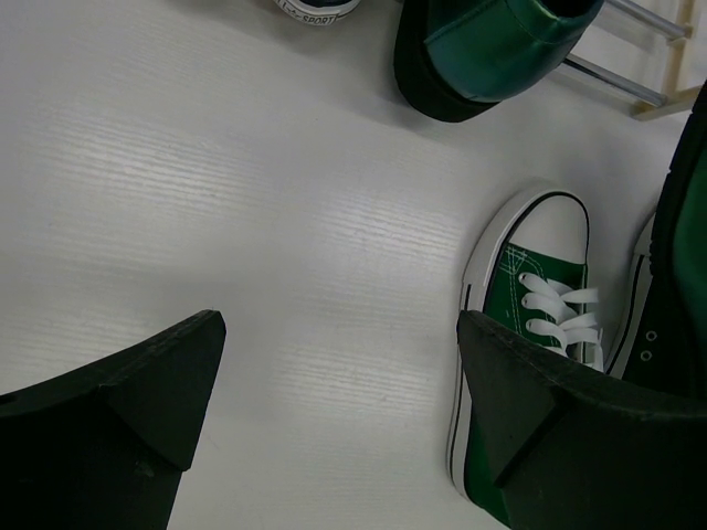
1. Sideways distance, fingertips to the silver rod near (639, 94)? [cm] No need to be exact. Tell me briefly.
24 centimetres to the right, more or less.
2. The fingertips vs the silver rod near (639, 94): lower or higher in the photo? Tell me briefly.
In the photo, the fingertips appear lower than the silver rod near (639, 94).
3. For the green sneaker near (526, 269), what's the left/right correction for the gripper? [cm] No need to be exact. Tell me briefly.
Maybe 13 centimetres to the right.
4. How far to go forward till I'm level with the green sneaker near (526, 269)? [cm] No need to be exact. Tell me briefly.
Around 12 centimetres to go.
